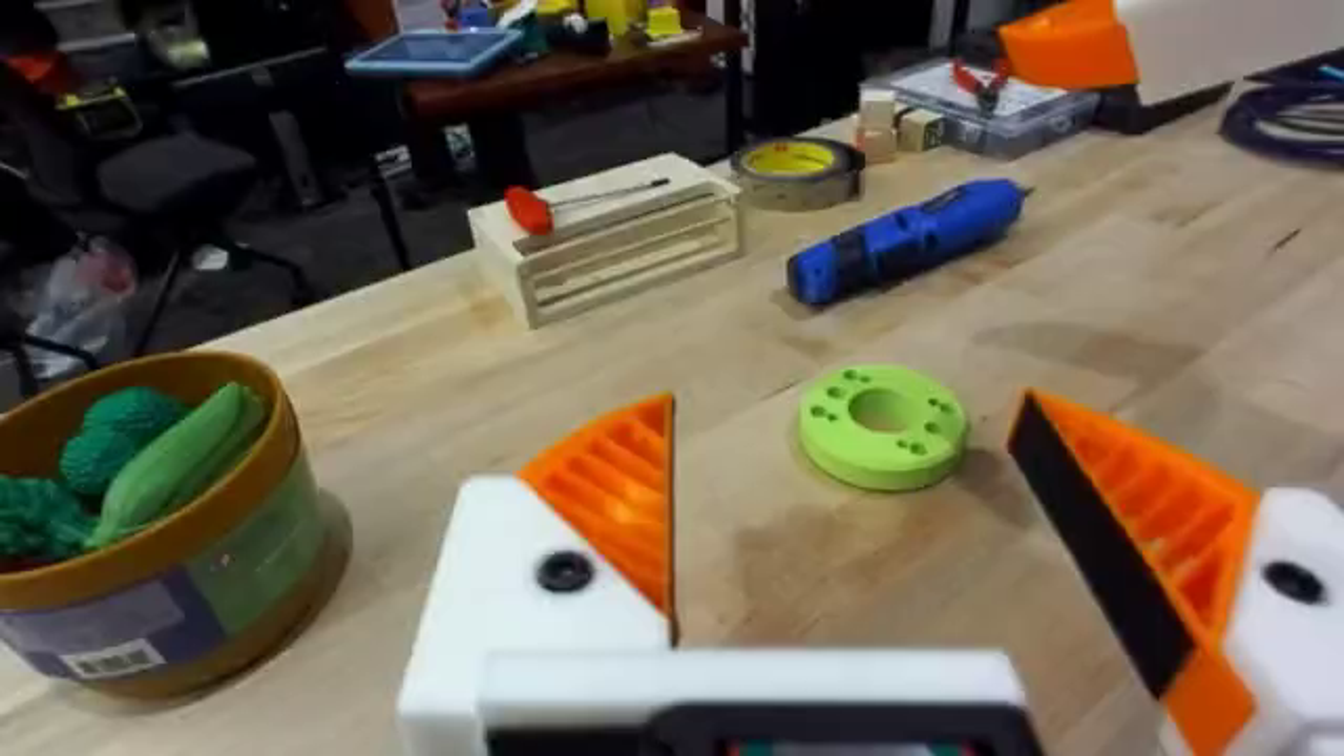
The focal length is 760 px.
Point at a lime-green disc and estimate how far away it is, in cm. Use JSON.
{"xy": [885, 427], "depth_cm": 43.4}
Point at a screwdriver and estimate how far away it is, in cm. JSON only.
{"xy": [530, 208], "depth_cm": 54.9}
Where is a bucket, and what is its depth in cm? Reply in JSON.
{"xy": [137, 620], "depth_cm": 29.3}
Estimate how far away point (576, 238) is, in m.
0.560
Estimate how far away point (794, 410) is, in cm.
45.0
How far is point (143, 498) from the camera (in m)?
0.298
